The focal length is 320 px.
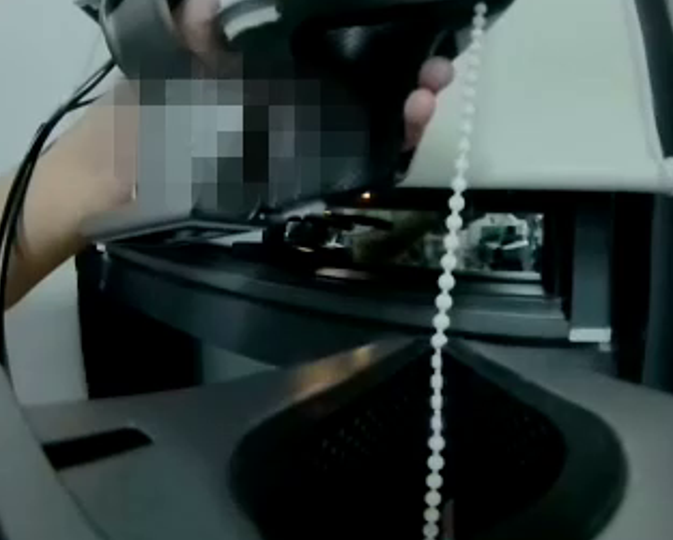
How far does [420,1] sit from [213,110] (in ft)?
0.30

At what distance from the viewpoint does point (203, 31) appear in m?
0.12

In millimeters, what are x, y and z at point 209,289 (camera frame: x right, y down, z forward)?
(-157, 27, 424)

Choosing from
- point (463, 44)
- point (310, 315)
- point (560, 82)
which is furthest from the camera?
point (310, 315)

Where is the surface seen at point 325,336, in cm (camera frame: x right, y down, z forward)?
(-1.1, 6.6, 34.1)

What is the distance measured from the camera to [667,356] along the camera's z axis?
0.492ft

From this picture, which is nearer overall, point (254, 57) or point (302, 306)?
point (254, 57)

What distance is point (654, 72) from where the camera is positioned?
12.1 cm

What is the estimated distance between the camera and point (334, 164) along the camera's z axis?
5.57 inches

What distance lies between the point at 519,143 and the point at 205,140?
197 millimetres

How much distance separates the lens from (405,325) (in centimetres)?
28.7

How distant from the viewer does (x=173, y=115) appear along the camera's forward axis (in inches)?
4.77

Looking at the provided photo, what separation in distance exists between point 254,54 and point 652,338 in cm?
28.2

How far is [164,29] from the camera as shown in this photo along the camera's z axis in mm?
105

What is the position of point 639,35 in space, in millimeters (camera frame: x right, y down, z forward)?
(208, -158, 121)

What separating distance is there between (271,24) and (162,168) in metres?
0.07

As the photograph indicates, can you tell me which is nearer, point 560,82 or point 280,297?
point 560,82

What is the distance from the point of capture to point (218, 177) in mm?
129

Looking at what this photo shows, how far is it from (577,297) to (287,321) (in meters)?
0.28

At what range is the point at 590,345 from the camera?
0.22 metres

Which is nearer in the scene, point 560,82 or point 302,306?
point 560,82

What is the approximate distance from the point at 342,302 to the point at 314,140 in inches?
7.93

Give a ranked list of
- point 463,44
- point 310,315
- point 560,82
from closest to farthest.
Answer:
point 463,44, point 560,82, point 310,315
